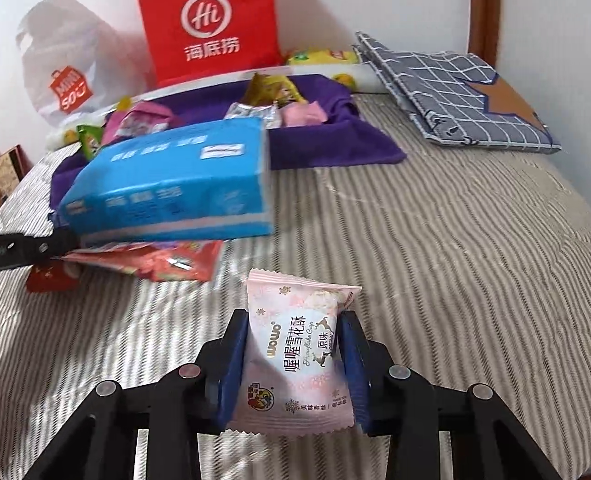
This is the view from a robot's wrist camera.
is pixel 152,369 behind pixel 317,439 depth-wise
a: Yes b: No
a
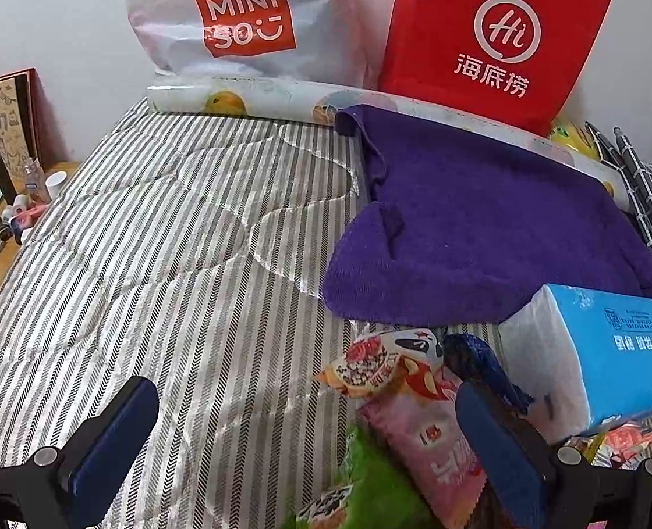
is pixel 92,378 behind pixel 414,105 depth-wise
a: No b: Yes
a
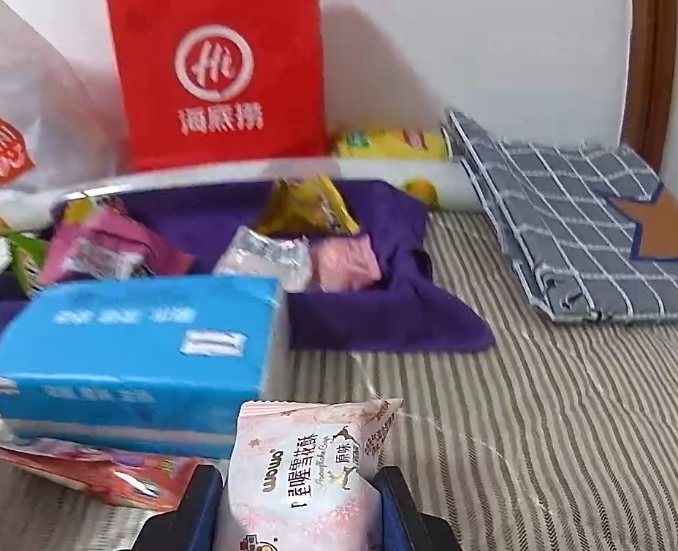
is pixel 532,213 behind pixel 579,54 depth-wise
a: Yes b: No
b
